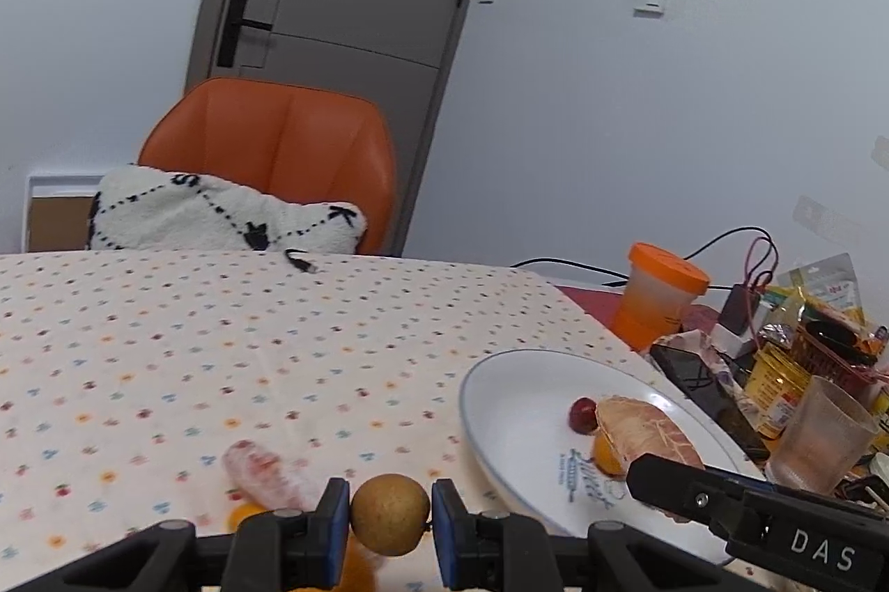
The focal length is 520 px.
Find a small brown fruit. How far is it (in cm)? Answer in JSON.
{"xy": [389, 517], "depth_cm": 13.7}
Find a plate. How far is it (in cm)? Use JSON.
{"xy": [516, 395], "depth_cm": 34.7}
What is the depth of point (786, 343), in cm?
60.6
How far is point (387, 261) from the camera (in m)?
0.57
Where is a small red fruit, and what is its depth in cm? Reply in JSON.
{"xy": [582, 414], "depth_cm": 34.3}
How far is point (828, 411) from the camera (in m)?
0.31
